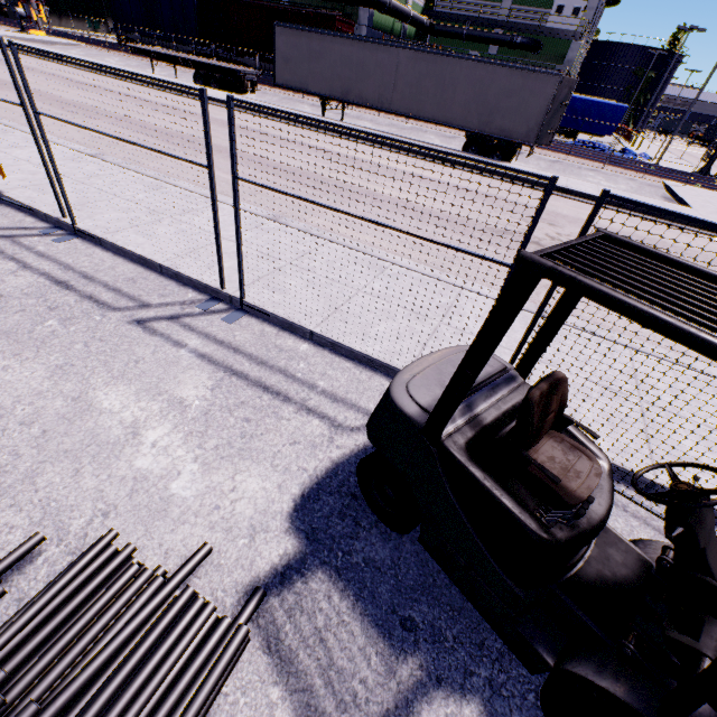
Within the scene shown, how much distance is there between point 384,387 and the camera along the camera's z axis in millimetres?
3953

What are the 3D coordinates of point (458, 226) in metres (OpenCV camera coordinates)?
(2.54, -3.34, 9.09)

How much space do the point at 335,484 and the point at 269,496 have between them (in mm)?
533

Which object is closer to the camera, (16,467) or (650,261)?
(650,261)

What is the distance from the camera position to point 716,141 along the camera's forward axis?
2402 centimetres

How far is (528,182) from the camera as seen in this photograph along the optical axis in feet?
47.3

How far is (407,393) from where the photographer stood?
2.23m

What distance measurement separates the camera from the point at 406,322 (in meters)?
4.77

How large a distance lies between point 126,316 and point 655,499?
4952 millimetres

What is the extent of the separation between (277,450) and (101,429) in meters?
1.48

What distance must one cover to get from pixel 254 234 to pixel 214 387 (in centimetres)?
359

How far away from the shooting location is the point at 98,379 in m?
3.44

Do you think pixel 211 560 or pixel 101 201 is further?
pixel 101 201

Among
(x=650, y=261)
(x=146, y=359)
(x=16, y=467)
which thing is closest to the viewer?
(x=650, y=261)

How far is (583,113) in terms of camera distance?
26.7 m

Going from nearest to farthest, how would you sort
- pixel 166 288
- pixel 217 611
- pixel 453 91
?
pixel 217 611, pixel 166 288, pixel 453 91

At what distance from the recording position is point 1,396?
123 inches

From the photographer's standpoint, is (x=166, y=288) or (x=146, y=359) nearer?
(x=146, y=359)

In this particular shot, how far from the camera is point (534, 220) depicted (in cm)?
268

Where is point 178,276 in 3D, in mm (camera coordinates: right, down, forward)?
(-2476, -1134, 4938)

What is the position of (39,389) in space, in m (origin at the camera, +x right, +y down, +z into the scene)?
(-2.89, 0.28, 3.25)

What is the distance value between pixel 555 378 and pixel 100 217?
6.92 m

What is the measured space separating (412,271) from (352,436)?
3.56m
